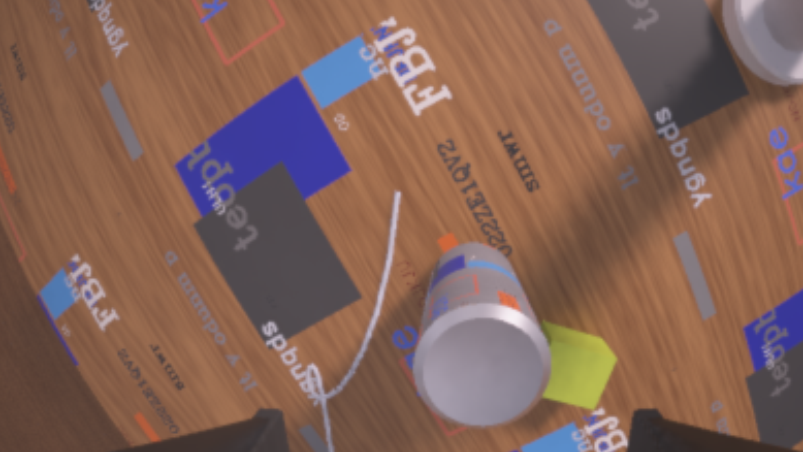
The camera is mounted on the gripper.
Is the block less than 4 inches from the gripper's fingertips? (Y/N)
N
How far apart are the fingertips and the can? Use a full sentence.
The separation between the fingertips and the can measures 1.8 inches.
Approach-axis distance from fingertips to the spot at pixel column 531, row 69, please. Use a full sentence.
In the gripper's forward direction, the gap from the tips to the spot at pixel column 531, row 69 measures 6.8 inches.
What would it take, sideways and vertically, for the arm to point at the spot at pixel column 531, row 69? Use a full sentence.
Before approaching the spot at pixel column 531, row 69, the arm must first move 1.7 inches to the right and 5.5 inches up.
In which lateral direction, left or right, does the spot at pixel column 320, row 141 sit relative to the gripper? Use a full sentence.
In the photo, the spot at pixel column 320, row 141 is found to the left of the gripper.
